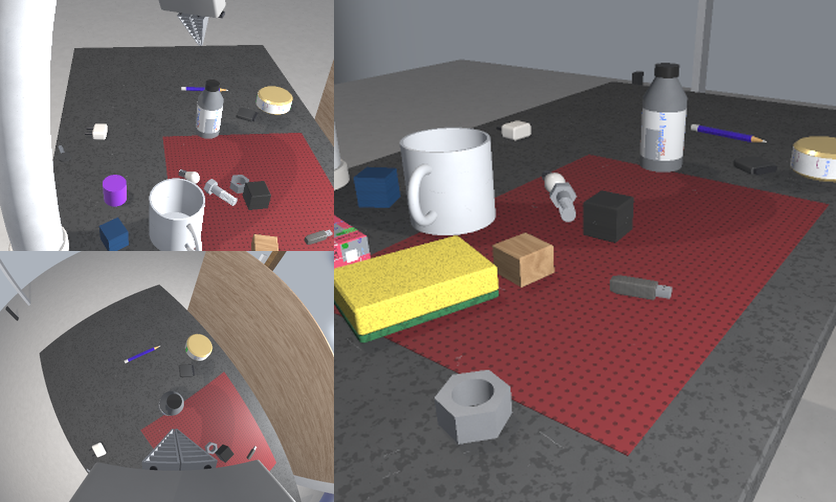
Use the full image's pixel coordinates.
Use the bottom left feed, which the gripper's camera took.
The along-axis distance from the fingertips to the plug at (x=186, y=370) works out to 26.4 centimeters.
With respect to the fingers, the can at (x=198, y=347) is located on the right.
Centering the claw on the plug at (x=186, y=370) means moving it 5.0 centimeters to the right and 5.7 centimeters up.
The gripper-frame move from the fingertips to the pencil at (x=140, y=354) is 9.1 centimeters to the left, 10.7 centimeters up and 26.9 centimeters forward.
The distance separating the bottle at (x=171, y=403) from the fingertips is 11.0 centimeters.
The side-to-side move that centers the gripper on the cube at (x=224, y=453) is 15.3 centimeters to the right.
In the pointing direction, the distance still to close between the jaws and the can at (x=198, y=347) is 26.9 centimeters.
